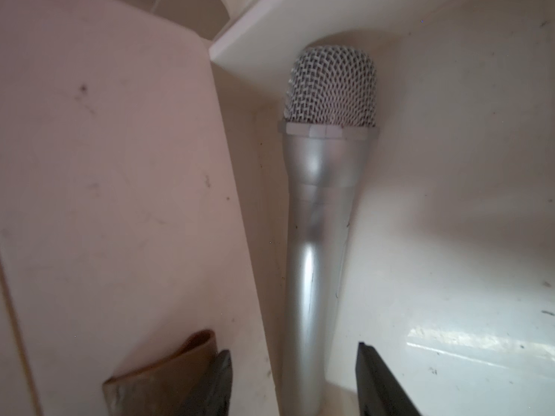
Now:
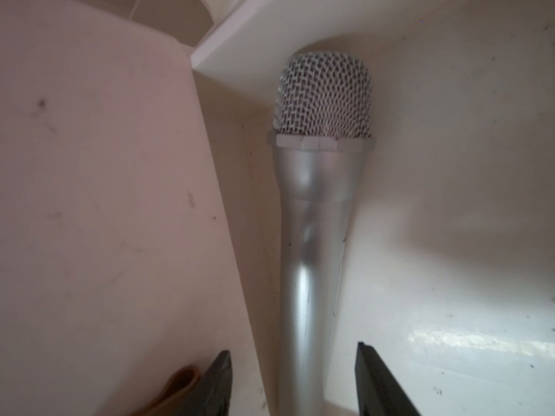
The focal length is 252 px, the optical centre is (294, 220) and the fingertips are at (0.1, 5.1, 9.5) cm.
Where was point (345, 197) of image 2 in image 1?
[350, 183]
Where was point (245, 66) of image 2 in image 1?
[260, 63]
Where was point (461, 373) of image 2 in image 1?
[456, 354]
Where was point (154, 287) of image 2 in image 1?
[177, 256]
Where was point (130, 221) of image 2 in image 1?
[158, 198]
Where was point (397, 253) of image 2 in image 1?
[400, 237]
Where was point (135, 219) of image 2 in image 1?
[162, 197]
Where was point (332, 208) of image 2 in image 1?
[337, 193]
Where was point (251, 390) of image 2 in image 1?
[257, 358]
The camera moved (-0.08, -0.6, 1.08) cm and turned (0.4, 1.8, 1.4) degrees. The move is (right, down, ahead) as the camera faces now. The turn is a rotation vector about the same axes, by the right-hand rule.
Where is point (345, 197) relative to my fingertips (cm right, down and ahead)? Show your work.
In image 1: (350, 183)
Lens distortion: small, but non-square pixels can throw off triangulation
Depth ~ 12.9 cm
Right of the camera = (x - centre x) * depth / focal length = (345 - 294) * 12.9 / 252 = 2.6 cm
Down from the camera = (y - centre y) * depth / focal length = (197 - 220) * 12.9 / 252 = -1.2 cm
From the fingertips = (right, down, depth) - fingertips = (2.6, -1.2, 12.9) - (0.1, 5.1, 9.5) = (2.5, -6.3, 3.4) cm
Between the fingers? no
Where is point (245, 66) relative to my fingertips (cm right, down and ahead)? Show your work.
In image 1: (260, 63)
Lens distortion: small
Without the rotation = (260, 63) rotated by (-0.4, -1.8, -1.4) degrees = (248, 66)
Parallax in x = 248 - 245 = 3 px, too small to triangulate
Depth ~ 11.6 cm
Right of the camera ~ -2.2 cm
Down from the camera ~ -6.6 cm
From the fingertips = (right, down, depth) - fingertips = (-2.2, -6.6, 11.6) - (0.1, 5.1, 9.5) = (-2.3, -11.7, 2.1) cm
Between the fingers? no
